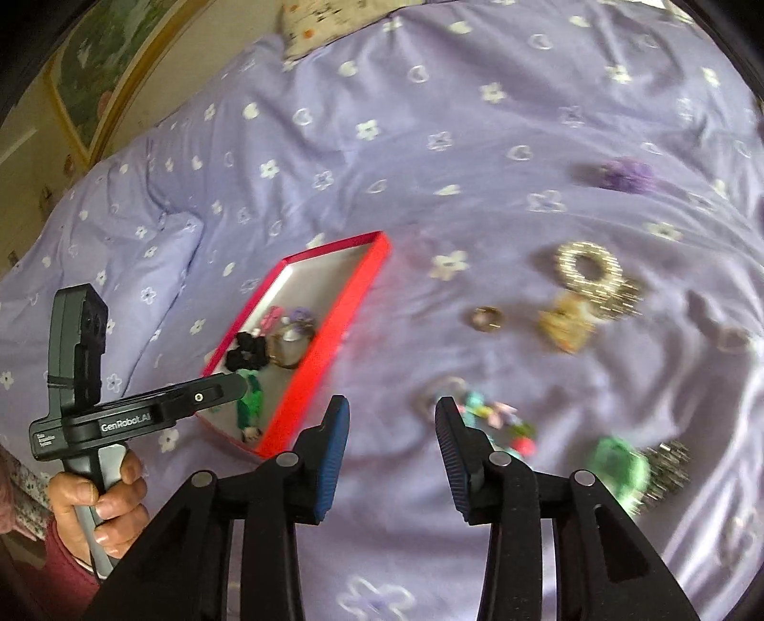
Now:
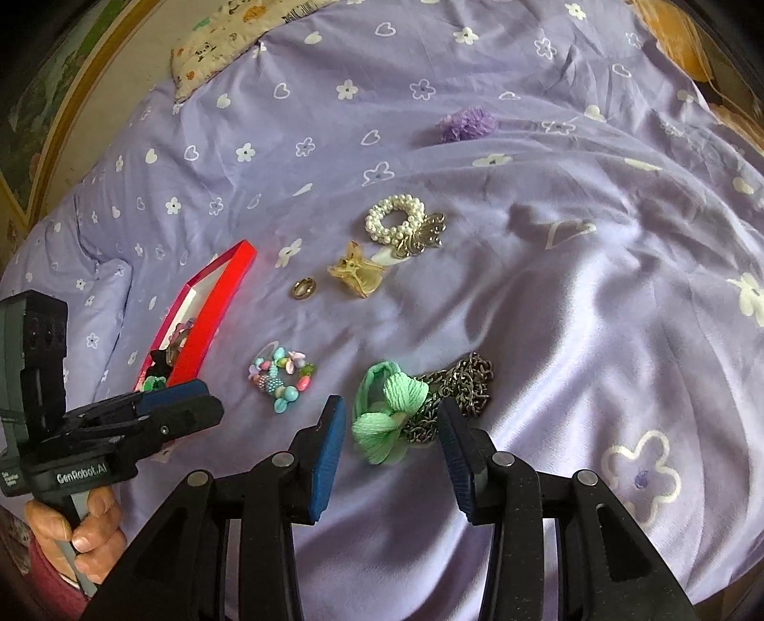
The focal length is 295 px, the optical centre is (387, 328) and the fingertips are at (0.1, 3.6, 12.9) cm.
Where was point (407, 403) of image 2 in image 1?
[642, 484]
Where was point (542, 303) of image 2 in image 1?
[727, 408]
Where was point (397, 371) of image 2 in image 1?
[634, 452]
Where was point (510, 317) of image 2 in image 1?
[705, 414]
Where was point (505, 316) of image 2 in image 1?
[703, 414]
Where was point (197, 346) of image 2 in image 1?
[324, 351]
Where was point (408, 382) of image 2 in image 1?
[643, 465]
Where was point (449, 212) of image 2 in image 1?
[640, 280]
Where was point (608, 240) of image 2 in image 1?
[761, 358]
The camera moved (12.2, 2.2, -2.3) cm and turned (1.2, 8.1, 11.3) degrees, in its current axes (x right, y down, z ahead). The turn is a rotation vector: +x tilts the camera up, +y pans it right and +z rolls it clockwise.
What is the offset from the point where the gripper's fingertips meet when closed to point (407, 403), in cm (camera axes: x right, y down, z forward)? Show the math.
Match in image 1: (642, 484)
Lens distortion: too large to triangulate
Depth by eye ~ 13.2 cm
Right of the camera = (x - centre x) * depth / focal length = (407 - 387) * 13.2 / 295 = 0.9 cm
Down from the camera = (y - centre y) * depth / focal length = (403 - 328) * 13.2 / 295 = 3.4 cm
Offset = (right, down, depth) - fingertips = (0.9, 3.4, 13.2) - (0.1, 3.6, 12.9) = (0.8, -0.2, 0.3) cm
Between the fingers? yes
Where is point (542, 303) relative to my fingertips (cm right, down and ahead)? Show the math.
Match in image 1: (727, 408)
Lens distortion: too large to triangulate
Depth by eye ~ 12.7 cm
Right of the camera ~ 7.4 cm
Down from the camera ~ -1.2 cm
Offset = (right, down, depth) - fingertips = (7.4, -1.2, 12.7) - (0.1, 3.6, 12.9) = (7.3, -4.8, -0.2) cm
Between the fingers? no
